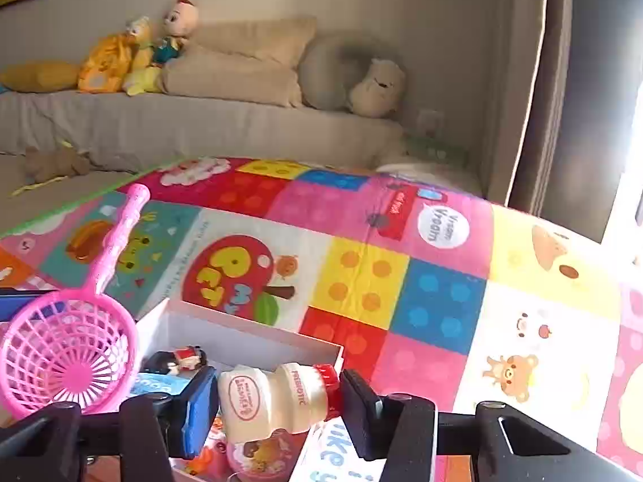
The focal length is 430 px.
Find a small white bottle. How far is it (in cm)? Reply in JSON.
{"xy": [294, 398], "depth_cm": 12.0}
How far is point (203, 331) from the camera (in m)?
0.444
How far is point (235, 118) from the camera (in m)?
1.184
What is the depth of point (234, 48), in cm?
120.5
